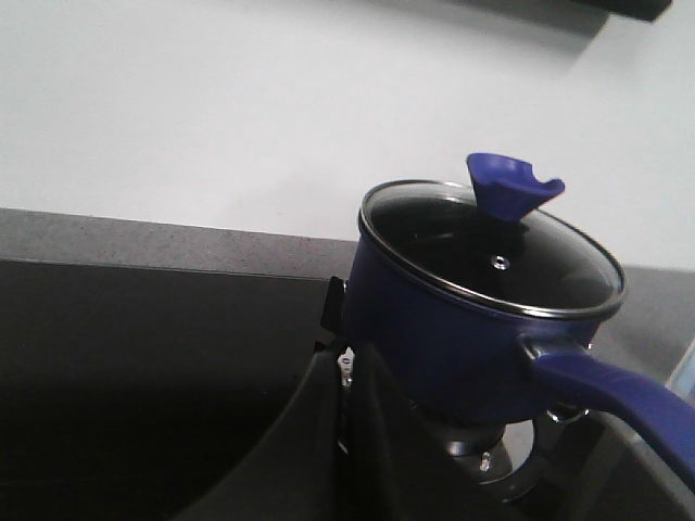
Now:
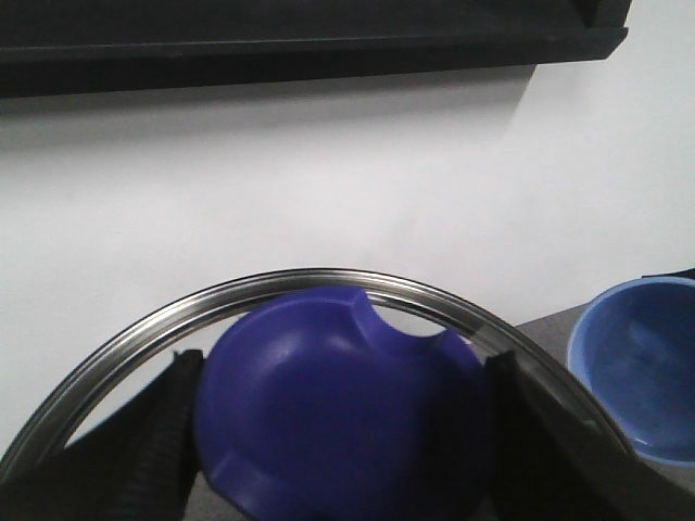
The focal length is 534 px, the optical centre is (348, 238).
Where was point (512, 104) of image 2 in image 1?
[574, 54]
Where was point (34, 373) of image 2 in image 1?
[178, 131]
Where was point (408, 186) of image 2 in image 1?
[473, 93]
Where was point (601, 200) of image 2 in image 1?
[637, 169]
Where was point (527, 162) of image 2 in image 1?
[577, 109]
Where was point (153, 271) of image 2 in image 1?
[274, 88]
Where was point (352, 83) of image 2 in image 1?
out of view
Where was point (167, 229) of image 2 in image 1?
[292, 59]
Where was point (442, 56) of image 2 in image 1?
out of view
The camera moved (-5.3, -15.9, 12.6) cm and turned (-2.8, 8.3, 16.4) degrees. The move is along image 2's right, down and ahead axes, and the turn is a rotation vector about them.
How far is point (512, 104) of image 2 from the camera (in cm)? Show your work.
Same point in image 1: (574, 54)
Lens distortion: small
Without the rotation = (574, 54) rotated by (2.8, -8.3, -16.4) degrees = (430, -12)
Parallax in y = -12 − 104 = -116 px
Pixels from centre = -12 − 238 = -250 px
Depth = (focal length × move down − pixels from centre × move ahead) ÷ parallax = (534 × (-15.9) − (-250) × 12.6) ÷ (-116) = (-8490.6 − (-3150)) ÷ (-116) = -5340.6 ÷ (-116) = 46.0 cm
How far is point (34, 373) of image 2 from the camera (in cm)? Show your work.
Same point in image 1: (178, 131)
Lens distortion: small
Without the rotation = (178, 131) rotated by (2.8, -8.3, -16.4) degrees = (57, 164)
Parallax in y = 164 − 373 = -209 px
Pixels from centre = 164 − 238 = -74 px
Depth = (focal length × move down − pixels from centre × move ahead) ÷ parallax = (534 × (-15.9) − (-74) × 12.6) ÷ (-209) = (-8490.6 − (-932.4)) ÷ (-209) = -7558.2 ÷ (-209) = 36.2 cm
